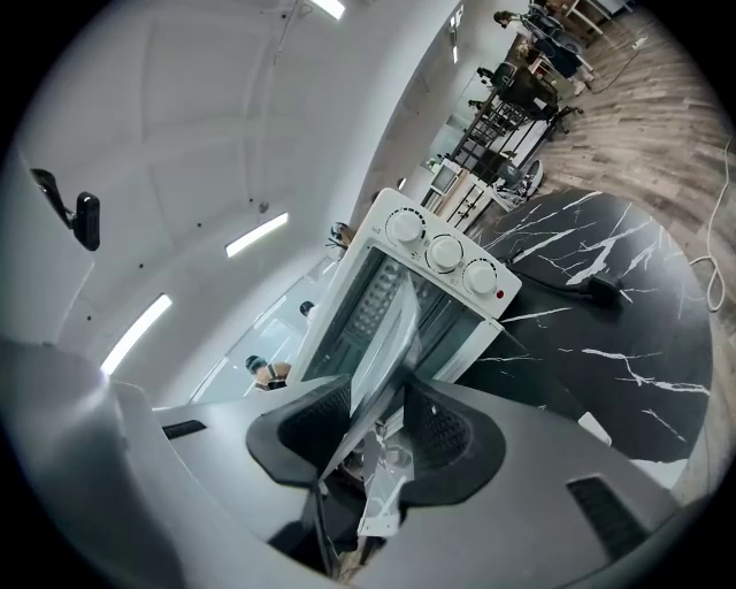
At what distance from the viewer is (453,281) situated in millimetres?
231

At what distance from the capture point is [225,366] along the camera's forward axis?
7.143ft

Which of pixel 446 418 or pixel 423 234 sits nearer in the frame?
pixel 446 418

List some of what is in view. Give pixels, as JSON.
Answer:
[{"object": "grille", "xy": [376, 298]}, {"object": "tray", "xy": [385, 344]}]

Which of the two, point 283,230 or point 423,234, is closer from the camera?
point 423,234

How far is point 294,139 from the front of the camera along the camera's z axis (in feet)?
7.65

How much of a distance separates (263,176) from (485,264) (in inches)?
146.99

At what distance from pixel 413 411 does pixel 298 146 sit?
3.94 m

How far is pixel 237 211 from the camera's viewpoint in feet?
8.08

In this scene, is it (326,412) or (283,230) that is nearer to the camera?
(326,412)

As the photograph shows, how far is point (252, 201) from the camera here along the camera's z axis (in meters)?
2.66

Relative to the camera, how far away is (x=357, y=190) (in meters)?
3.20

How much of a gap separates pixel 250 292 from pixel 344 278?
3.77 meters

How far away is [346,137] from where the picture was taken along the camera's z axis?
97.83 inches

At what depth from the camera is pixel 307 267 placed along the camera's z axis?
396.2 cm

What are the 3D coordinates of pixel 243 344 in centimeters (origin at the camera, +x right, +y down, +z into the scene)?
(-225.0, 87.0, 248.6)

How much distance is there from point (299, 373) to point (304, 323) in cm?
307.1

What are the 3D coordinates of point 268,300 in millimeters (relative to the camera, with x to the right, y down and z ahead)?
(-2122, 145, 3138)
